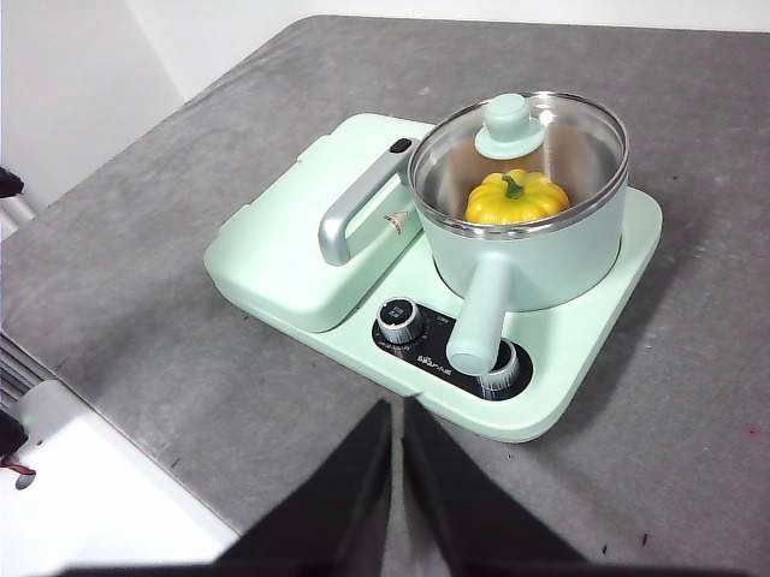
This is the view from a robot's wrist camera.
Query: Camera distance of the lid located at (566, 137)?
Result: About 42.0 cm
Query: From end to end, how long is the lid located at (566, 137)?
Result: About 15.3 cm
